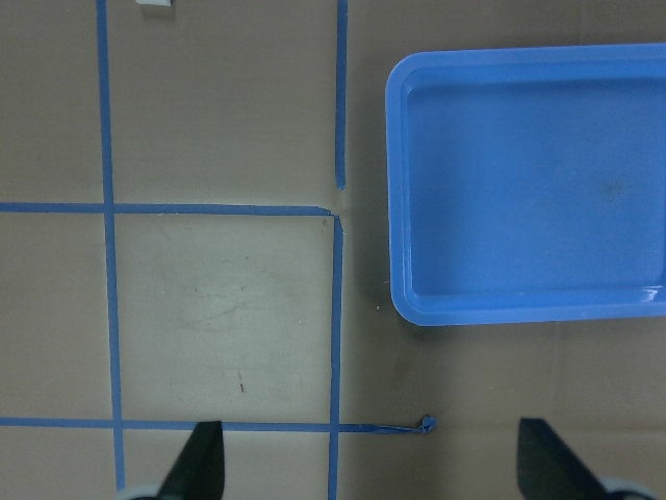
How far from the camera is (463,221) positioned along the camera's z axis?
0.51 meters

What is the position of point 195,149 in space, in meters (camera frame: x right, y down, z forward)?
(-0.146, -0.106, 0.500)

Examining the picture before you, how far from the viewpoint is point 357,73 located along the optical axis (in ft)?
1.61

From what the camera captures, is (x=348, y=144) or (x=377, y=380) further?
(x=377, y=380)

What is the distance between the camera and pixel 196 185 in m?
0.51

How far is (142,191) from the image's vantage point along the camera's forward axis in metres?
0.51

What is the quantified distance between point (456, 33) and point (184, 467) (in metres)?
0.48

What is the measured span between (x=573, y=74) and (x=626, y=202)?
0.14m

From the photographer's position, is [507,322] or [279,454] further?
[279,454]

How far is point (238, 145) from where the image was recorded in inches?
19.65

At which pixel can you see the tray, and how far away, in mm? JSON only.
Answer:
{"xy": [531, 188], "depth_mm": 501}

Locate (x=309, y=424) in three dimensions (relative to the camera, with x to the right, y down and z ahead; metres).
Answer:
(-0.029, 0.192, 0.537)

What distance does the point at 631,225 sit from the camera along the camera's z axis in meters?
0.51

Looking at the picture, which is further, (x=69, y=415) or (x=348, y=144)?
(x=69, y=415)

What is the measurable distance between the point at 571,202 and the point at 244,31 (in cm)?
37.9

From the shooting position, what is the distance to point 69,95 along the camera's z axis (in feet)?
1.62

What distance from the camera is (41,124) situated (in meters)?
0.50

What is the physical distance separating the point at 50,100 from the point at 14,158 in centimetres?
7.3
